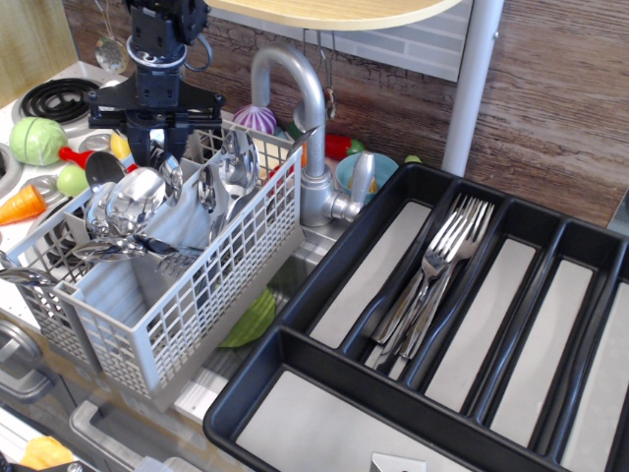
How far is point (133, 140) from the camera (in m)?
0.46
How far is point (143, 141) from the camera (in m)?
0.46
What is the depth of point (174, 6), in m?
0.39
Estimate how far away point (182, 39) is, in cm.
40.5
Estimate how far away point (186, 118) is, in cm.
46.3
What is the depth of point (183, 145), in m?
0.48
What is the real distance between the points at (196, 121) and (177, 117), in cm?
1.6
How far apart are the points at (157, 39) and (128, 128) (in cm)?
8.1
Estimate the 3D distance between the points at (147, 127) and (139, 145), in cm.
1.5
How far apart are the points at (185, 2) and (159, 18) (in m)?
0.02
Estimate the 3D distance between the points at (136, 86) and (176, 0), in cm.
8.3
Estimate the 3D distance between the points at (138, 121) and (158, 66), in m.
0.06
